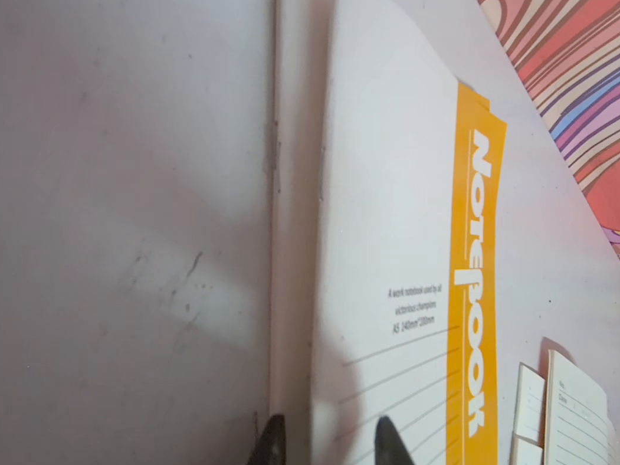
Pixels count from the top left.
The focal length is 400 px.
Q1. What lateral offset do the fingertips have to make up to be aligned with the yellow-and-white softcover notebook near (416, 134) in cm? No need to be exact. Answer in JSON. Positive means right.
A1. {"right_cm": 3}

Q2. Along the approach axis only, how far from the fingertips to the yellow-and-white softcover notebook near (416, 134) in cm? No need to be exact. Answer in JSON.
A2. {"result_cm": 8}

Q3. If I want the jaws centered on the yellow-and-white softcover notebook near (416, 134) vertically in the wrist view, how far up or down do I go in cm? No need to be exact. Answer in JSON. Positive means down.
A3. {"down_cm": -5}

